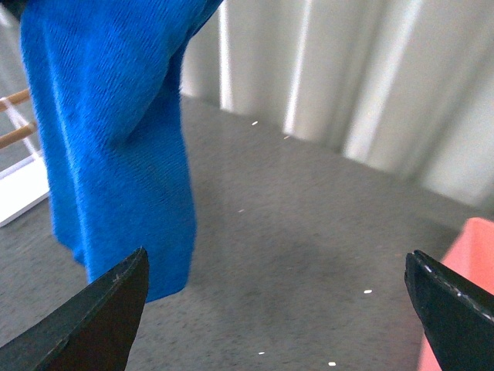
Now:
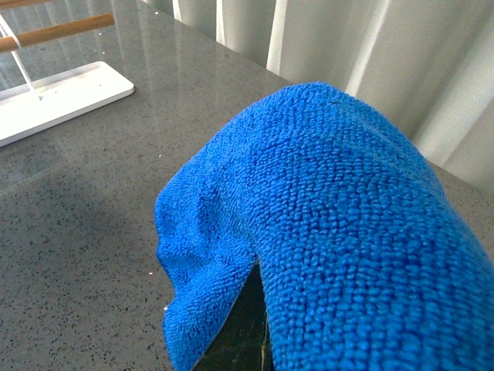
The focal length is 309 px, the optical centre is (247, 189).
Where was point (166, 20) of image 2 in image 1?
hidden
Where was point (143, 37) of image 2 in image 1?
hidden
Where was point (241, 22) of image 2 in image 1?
[203, 66]
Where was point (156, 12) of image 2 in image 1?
hidden
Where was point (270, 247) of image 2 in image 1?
moved
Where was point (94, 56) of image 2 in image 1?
hidden
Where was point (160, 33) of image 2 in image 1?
hidden
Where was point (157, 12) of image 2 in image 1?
hidden
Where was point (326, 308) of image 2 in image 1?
on the gripper
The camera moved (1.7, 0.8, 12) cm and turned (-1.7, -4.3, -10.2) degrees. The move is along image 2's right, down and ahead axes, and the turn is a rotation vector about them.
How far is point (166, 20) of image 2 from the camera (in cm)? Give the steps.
In image 1: hidden, so can't triangulate
Depth by eye ~ 71.7 cm
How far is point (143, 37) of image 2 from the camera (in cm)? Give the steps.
In image 1: hidden, so can't triangulate
Depth by eye ~ 64.6 cm
